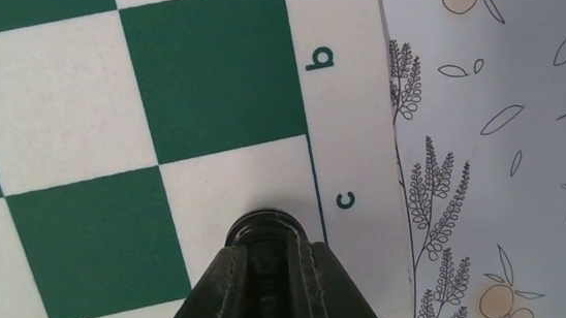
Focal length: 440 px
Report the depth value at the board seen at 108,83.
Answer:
101mm
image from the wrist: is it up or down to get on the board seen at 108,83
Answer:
up
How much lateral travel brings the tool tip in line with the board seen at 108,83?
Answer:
39mm left
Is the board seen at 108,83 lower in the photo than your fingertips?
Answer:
no
